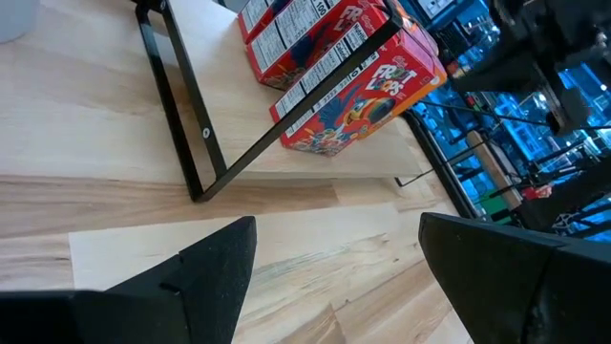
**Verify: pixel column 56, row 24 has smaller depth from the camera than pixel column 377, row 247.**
yes

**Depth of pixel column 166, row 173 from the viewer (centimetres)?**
22.0 cm

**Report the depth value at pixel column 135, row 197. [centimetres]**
19.8 cm

